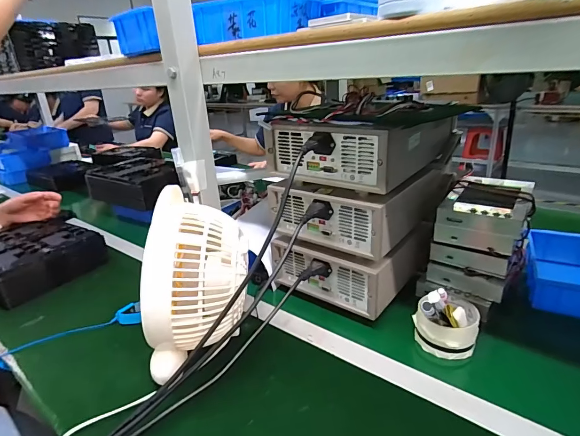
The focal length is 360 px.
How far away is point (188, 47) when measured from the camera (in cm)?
54.3

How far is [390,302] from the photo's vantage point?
0.644 m

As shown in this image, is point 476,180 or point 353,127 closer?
point 353,127

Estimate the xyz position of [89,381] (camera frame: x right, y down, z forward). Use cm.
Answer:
(-29.1, 23.6, 52.0)

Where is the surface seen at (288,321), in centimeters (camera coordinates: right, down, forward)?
(-0.2, 17.9, 61.8)

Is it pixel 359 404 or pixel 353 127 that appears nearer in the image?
pixel 359 404

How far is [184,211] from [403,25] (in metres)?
0.349

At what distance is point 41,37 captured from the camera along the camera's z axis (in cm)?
120.4

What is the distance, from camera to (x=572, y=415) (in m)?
0.522

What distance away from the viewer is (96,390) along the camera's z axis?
0.502m

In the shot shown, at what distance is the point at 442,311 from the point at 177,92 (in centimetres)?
50.7

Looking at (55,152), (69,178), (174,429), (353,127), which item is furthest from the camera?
(55,152)

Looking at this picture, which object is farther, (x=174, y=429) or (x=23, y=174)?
(x=23, y=174)

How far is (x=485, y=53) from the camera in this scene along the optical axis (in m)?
0.330

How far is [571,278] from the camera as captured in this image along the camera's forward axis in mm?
812

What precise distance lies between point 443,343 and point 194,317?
0.354 meters

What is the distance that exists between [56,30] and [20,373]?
49.16 inches

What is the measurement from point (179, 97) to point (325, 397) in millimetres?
486

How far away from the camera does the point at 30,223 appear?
0.975 m

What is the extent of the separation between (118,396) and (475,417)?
460 millimetres

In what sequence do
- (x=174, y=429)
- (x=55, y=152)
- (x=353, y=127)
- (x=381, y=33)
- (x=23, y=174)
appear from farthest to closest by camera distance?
(x=55, y=152) → (x=23, y=174) → (x=353, y=127) → (x=174, y=429) → (x=381, y=33)

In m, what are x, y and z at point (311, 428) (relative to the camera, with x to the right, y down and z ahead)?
(0.026, 0.254, 0.433)

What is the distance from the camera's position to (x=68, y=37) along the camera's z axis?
1.310 metres
